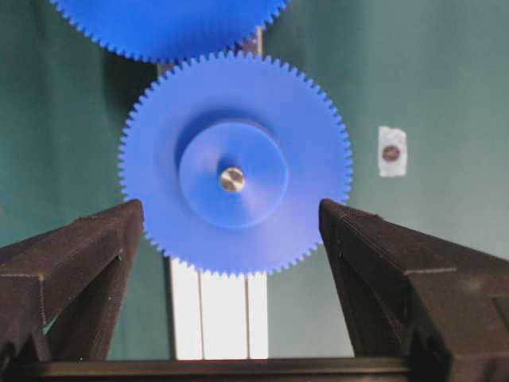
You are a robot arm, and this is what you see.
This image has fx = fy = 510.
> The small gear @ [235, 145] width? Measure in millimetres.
125 millimetres wide.
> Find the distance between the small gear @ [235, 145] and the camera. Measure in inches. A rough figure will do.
10 inches.
